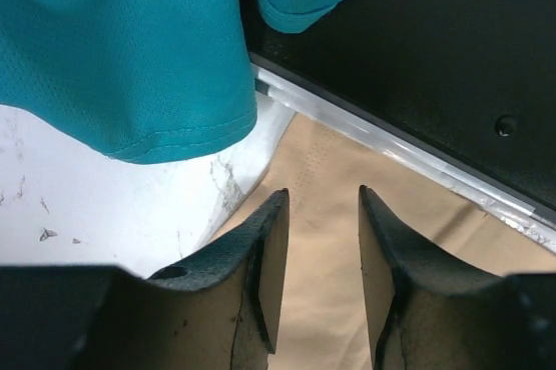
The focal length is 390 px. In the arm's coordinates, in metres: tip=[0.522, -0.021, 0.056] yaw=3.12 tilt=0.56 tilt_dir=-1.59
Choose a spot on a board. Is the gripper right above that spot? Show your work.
Board: pixel (481, 38)
Where the gripper would land: (323, 162)
Offset right in the picture: about 0.056 m
Offset up in the picture: about 0.058 m
Picture right, in the arm's axes = (cos(yaw), sin(yaw)) = (cos(3.12), sin(3.12)) = (-1.000, 0.022)
Picture up, in the arm's axes = (-sin(yaw), cos(yaw)) = (-0.022, -1.000)
Move = offset right * picture right + offset up * picture up = 0.056 * (-1.000, 0.022) + 0.058 * (-0.022, -1.000) = (-0.057, -0.057) m
New position = tip + move = (0.522, -0.021) + (-0.057, -0.057) = (0.465, -0.078) m
Distance to move = sqrt((-0.057)^2 + (-0.057)^2) = 0.081 m
Lined up (within 0.02 m)? 0.081 >= 0.02, so no
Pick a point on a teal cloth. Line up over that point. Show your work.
Teal cloth: pixel (120, 28)
Where the gripper would land: (323, 162)
Offset right in the picture: about -0.057 m
Offset up in the picture: about 0.063 m
Picture right, in the arm's axes = (cos(yaw), sin(yaw)) = (cos(3.12), sin(3.12)) = (-1.000, 0.022)
Picture up, in the arm's axes = (-sin(yaw), cos(yaw)) = (-0.022, -1.000)
Move = offset right * picture right + offset up * picture up = -0.057 * (-1.000, 0.022) + 0.063 * (-0.022, -1.000) = (0.056, -0.064) m
New position = tip + move = (0.522, -0.021) + (0.056, -0.064) = (0.578, -0.085) m
Distance to move = sqrt(0.056^2 + (-0.064)^2) = 0.085 m
Lined up before moving (within 0.02 m)? 0.085 >= 0.02, so no
